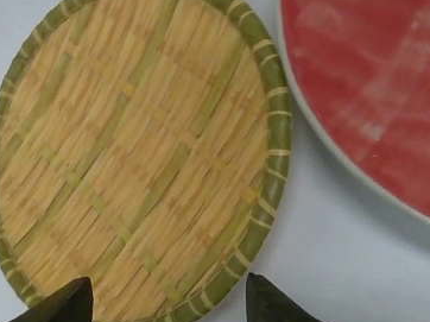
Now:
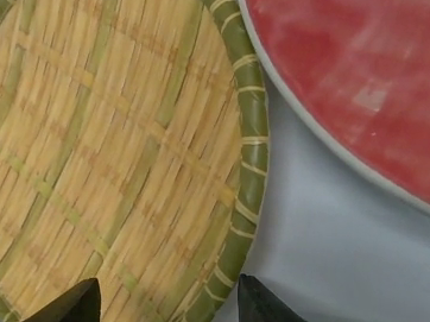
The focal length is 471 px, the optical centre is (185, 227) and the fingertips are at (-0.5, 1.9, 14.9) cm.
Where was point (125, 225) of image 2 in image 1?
[149, 215]
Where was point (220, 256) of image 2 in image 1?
[240, 242]
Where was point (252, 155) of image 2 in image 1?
[276, 163]
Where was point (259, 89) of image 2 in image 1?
[287, 114]
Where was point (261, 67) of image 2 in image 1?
[292, 97]
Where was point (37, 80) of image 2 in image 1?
[79, 84]
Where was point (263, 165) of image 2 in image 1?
[284, 172]
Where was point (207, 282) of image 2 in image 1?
[226, 263]
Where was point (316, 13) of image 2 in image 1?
[338, 63]
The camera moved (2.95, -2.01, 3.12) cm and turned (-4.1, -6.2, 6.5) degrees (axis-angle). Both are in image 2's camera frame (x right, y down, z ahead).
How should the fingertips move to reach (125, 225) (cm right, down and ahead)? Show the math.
Same point in image 1: (149, 215)
Lens distortion: small
Without the rotation = (149, 215) rotated by (4.1, 6.2, -6.5) degrees = (197, 183)
Shift in x = 197 − 125 = 72 px
Pixels from centre = 197 − 185 = 12 px
Depth = (focal length × move right − pixels from centre × move ahead) ÷ shift = (471 × 2.95 − 12 × 3.12) ÷ 72 = (1389.45 − 37.44) ÷ 72 = 1352.01 ÷ 72 = 18.8 cm
Right of the camera = (x − centre x) × depth ÷ focal length = (125 − 185) × 18.8 ÷ 471 = -2.4 cm
Down from the camera = (y − centre y) × depth ÷ focal length = (225 − 227) × 18.8 ÷ 471 = -0.1 cm
From the fingertips = (right, down, depth) − fingertips = (-2.4, -0.1, 18.8) − (-0.5, 1.9, 14.9) = (-1.9, -2.0, 3.9) cm
Between the fingers? no
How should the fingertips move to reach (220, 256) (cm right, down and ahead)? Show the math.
Same point in image 1: (240, 242)
Lens distortion: small
Without the rotation = (240, 242) rotated by (4.1, 6.2, -6.5) degrees = (292, 199)
Shift in x = 292 − 220 = 72 px
Pixels from centre = 292 − 185 = 107 px
Depth = (focal length × move right − pixels from centre × move ahead) ÷ shift = (471 × 2.95 − 107 × 3.12) ÷ 72 = (1389.45 − 333.84) ÷ 72 = 1055.61 ÷ 72 = 14.7 cm
Right of the camera = (x − centre x) × depth ÷ focal length = (220 − 185) × 14.7 ÷ 471 = 1.1 cm
Down from the camera = (y − centre y) × depth ÷ focal length = (256 − 227) × 14.7 ÷ 471 = 0.9 cm
From the fingertips = (right, down, depth) − fingertips = (1.1, 0.9, 14.7) − (-0.5, 1.9, 14.9) = (1.6, -1.0, -0.2) cm
Between the fingers? maybe
